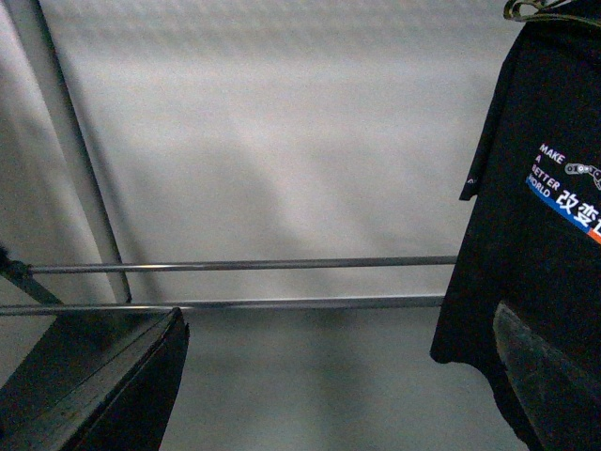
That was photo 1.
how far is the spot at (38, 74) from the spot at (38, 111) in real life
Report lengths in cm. 10.7 cm
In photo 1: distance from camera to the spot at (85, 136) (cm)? 124.5 cm
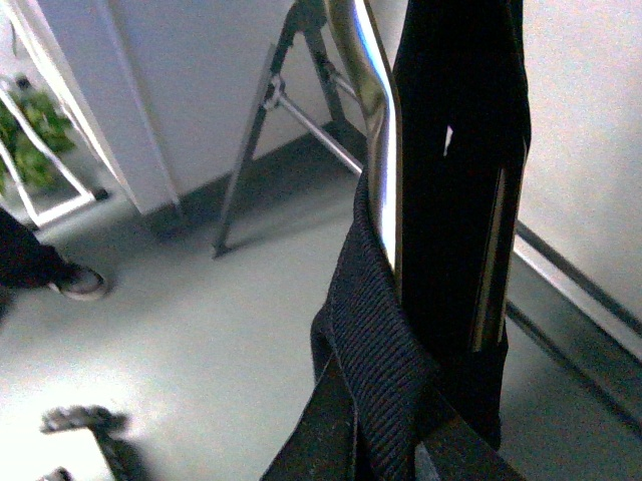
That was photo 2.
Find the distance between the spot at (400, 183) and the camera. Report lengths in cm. 8.3 cm
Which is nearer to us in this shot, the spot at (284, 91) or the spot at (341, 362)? the spot at (341, 362)
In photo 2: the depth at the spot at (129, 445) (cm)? 95.9 cm
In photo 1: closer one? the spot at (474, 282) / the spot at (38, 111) the spot at (474, 282)
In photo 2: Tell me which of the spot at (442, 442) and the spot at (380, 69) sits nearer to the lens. the spot at (442, 442)
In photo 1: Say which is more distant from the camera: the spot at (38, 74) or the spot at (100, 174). the spot at (100, 174)
